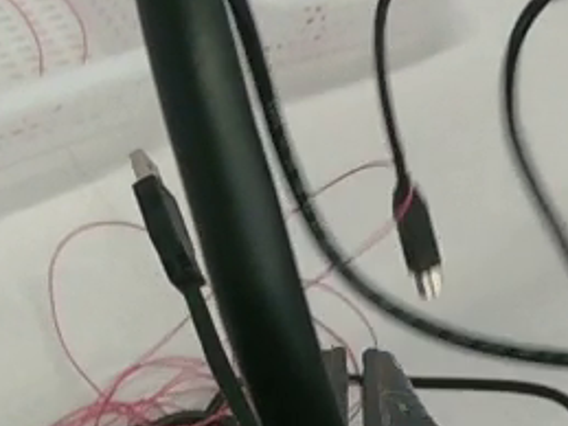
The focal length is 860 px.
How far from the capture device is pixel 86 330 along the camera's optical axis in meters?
0.48

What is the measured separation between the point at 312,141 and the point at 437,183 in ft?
0.31

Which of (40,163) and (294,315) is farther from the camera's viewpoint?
(40,163)

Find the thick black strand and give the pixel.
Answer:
[209, 126]

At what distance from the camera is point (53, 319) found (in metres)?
0.48

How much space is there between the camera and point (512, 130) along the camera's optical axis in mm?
648

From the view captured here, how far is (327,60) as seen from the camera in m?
0.65

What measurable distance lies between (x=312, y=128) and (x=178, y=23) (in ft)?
1.76

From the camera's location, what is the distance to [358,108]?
0.63 m

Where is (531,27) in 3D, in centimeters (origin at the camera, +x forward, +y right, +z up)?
(74.6, 21.7, 16.2)

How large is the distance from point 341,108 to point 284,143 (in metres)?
0.06

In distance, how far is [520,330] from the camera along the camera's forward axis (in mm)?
553

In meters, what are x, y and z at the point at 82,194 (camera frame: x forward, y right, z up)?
(0.532, -0.120, 0.010)

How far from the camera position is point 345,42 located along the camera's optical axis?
25.26 inches

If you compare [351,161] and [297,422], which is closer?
[297,422]

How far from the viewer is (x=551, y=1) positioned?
0.77 metres

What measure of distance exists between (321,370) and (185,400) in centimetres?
40.3
